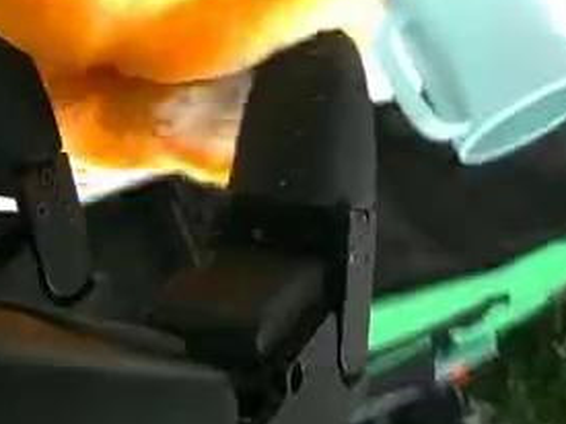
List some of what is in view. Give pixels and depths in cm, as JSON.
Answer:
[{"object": "mug", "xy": [478, 46], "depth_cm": 40.0}]

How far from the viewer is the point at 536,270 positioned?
0.980m

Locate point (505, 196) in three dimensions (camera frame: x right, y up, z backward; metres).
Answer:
(0.236, 0.017, -0.871)

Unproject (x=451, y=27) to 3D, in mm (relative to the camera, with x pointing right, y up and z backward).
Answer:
(84, 93, -404)

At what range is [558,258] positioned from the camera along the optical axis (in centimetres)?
98.6

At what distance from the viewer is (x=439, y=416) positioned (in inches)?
116.41

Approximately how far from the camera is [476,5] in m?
0.405

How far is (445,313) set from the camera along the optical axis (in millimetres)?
922

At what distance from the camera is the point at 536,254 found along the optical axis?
0.888 m

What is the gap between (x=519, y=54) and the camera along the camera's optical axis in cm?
39.8

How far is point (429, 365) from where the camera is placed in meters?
1.293
